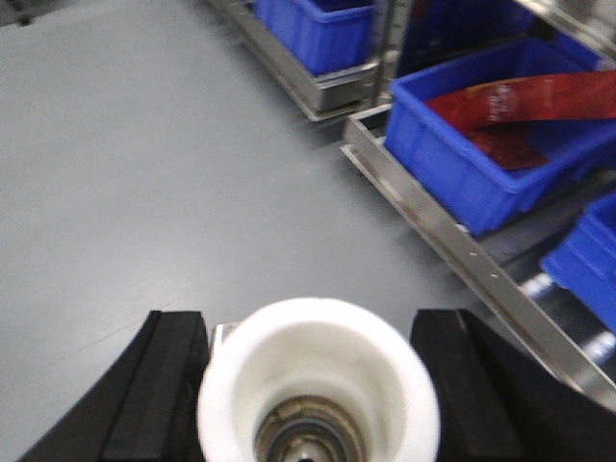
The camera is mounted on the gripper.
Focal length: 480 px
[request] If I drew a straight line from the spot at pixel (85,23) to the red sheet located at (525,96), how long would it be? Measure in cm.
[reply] 183.1
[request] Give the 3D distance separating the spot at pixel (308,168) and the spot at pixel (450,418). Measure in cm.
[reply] 146.5
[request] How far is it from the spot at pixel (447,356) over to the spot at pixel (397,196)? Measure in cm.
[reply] 102.2
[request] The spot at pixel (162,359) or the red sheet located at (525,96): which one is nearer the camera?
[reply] spot at pixel (162,359)
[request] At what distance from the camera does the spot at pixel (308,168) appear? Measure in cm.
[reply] 154.4
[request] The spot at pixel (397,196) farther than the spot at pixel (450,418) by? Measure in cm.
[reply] 101.8
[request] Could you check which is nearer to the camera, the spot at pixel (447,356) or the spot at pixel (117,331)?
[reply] spot at pixel (447,356)
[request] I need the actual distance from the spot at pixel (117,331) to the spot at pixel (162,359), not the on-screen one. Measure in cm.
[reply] 123.0
